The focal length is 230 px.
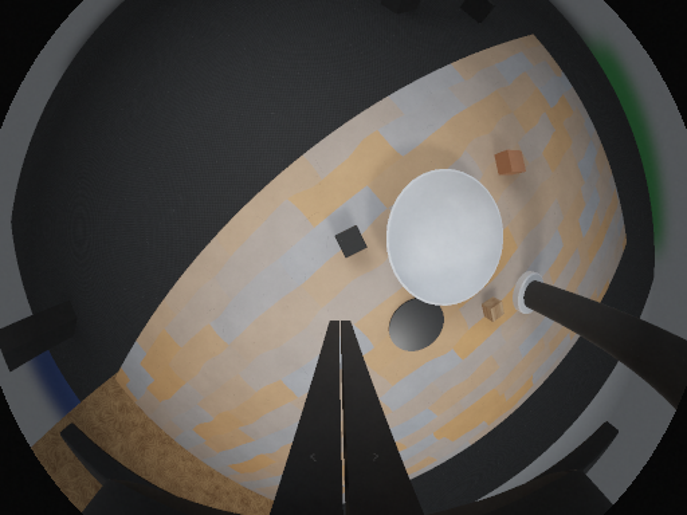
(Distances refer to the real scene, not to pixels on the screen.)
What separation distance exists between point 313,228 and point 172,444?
789 mm

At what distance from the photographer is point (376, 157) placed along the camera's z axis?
12.86 inches

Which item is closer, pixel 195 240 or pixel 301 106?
pixel 301 106

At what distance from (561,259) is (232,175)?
1249 millimetres

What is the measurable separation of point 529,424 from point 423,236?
8.996ft

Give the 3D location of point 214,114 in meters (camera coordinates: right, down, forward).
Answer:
(-0.666, -0.735, 0.879)

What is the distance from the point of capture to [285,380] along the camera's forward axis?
37.5 centimetres

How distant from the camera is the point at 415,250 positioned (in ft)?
1.132

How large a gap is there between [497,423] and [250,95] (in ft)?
5.421

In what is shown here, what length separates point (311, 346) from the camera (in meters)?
0.366

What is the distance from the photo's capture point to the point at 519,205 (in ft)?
1.138

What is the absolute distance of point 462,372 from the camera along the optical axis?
1.285 ft

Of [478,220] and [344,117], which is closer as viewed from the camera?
[478,220]

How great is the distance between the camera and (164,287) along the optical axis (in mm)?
993

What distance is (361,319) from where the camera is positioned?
0.362 metres

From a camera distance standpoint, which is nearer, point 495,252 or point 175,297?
point 495,252

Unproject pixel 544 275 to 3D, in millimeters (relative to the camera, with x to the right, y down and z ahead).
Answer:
(451, 41, 372)

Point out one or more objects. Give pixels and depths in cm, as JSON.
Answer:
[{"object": "block", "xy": [350, 240], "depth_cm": 31.0}, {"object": "bowl", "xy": [444, 236], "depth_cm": 34.5}, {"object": "coaster", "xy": [416, 325], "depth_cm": 36.4}, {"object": "cube", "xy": [510, 162], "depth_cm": 29.5}]
